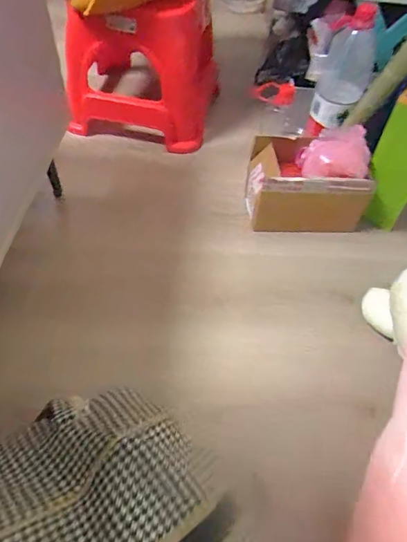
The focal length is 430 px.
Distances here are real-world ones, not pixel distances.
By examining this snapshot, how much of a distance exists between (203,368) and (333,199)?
36.1 centimetres

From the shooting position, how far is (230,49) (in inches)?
50.66

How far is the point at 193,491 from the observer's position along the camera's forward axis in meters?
0.321

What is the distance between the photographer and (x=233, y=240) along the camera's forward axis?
31.30 inches

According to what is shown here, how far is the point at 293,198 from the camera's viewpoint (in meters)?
0.736

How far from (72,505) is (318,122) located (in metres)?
0.760

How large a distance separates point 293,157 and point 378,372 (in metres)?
0.408

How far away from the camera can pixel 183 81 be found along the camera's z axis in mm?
1051

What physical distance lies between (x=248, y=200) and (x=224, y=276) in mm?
179

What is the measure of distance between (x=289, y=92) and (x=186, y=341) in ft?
1.765

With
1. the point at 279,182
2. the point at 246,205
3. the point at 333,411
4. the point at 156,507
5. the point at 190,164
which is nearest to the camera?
the point at 156,507

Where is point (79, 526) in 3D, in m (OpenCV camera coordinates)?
(-0.088, 0.183, 0.305)

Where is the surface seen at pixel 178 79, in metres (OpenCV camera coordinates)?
(-0.060, -0.473, 1.051)

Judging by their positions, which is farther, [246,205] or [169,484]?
[246,205]

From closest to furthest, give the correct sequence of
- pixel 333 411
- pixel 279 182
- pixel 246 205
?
pixel 333 411 < pixel 279 182 < pixel 246 205

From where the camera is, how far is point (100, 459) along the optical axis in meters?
0.323

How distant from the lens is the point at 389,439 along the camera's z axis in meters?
0.508

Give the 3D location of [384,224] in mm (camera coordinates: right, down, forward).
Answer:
(336, -87, 794)

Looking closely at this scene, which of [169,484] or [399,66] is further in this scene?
[399,66]

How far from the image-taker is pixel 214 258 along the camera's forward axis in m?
0.772

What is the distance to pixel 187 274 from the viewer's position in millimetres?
758

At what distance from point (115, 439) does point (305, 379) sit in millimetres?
388

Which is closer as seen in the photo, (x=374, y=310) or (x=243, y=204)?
(x=374, y=310)
